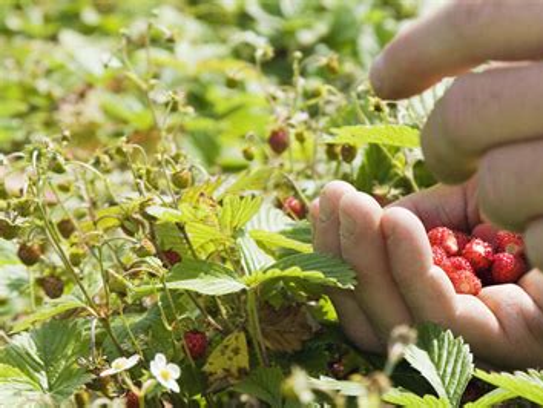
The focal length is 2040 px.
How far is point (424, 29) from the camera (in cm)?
76.5
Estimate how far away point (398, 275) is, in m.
0.89
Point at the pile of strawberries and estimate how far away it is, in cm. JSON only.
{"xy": [479, 256], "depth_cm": 96.2}
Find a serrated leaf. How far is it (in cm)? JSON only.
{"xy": [309, 270], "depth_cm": 89.2}
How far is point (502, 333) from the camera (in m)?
0.91
